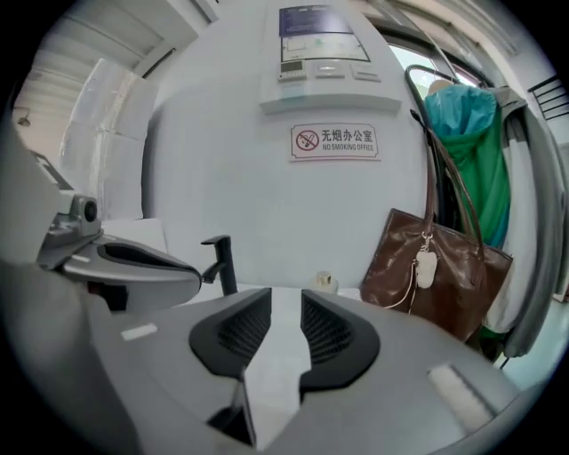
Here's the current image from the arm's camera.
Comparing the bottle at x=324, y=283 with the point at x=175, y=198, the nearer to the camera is the bottle at x=324, y=283.
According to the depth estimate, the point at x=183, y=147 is 41cm from the camera.
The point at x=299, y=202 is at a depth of 36cm.
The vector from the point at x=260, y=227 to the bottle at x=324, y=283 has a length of 23cm.
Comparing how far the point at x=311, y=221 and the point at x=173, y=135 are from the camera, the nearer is the point at x=311, y=221.
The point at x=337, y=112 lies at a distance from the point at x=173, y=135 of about 65cm.
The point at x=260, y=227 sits 39cm from the camera.
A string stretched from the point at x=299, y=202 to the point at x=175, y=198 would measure 48cm.
